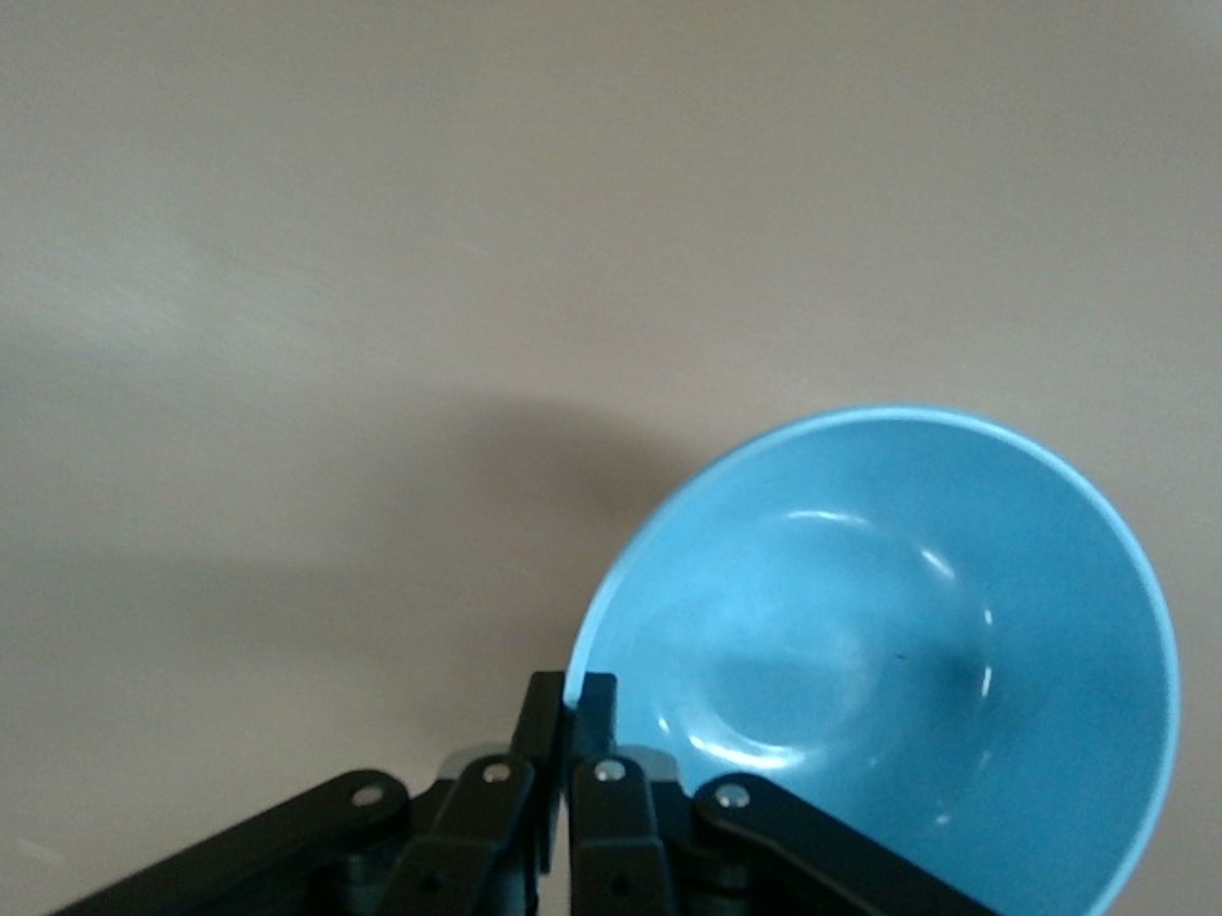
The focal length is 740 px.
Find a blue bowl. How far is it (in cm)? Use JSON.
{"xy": [892, 615], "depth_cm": 18.9}
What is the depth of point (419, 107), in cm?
24.9
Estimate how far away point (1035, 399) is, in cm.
29.2
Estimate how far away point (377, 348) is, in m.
0.252
